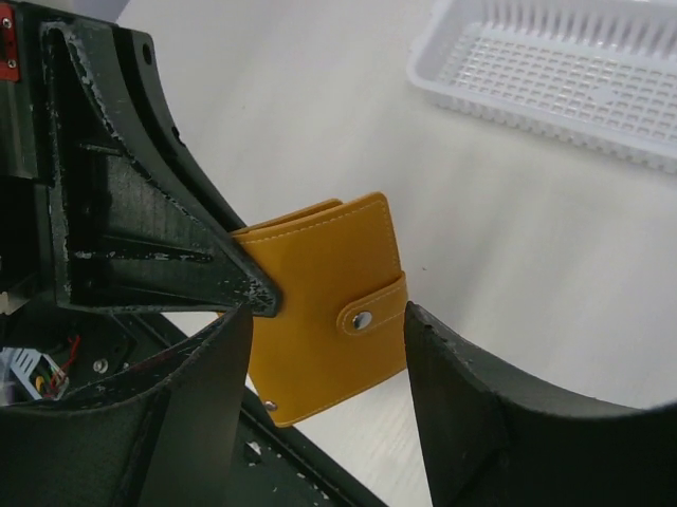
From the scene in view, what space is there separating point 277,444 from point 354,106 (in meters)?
0.29

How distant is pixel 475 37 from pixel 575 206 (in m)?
0.17

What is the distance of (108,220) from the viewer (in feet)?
0.51

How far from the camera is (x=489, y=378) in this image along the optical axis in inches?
3.27

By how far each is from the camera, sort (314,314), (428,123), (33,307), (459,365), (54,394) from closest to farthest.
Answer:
(459,365) → (314,314) → (428,123) → (33,307) → (54,394)

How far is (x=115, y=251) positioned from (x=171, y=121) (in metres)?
0.06

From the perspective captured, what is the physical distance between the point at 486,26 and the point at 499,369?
346mm

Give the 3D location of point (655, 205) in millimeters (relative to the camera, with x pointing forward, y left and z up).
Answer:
(267, -207, 34)

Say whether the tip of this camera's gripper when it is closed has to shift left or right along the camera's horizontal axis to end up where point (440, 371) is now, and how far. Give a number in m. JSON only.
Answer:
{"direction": "right", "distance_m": 0.028}

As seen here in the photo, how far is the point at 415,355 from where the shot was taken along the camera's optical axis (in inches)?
5.04

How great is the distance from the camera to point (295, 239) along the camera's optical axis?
0.536 feet

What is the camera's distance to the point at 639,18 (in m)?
0.28

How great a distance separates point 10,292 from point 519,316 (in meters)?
0.28

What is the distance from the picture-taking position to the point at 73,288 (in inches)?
5.96

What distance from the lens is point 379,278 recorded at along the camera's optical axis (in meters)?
0.18

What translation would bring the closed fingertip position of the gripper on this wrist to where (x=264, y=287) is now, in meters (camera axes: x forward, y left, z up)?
(0.020, 0.026, 0.008)

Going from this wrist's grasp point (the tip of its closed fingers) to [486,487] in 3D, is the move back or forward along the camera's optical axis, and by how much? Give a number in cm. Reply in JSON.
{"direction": "back", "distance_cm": 7.8}

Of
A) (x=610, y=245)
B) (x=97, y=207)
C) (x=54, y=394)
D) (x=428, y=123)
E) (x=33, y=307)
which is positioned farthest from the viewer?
(x=54, y=394)

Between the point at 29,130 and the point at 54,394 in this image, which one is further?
the point at 54,394

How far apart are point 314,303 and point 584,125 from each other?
0.21m

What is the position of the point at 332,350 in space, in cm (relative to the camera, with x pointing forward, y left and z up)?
(18.9, 0.3, -4.2)

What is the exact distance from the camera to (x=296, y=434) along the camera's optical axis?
0.32 meters

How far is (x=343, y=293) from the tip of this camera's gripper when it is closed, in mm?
30

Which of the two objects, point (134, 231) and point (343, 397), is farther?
point (343, 397)

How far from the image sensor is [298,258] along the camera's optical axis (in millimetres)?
167

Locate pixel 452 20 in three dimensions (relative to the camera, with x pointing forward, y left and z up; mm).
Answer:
(328, -91, 189)
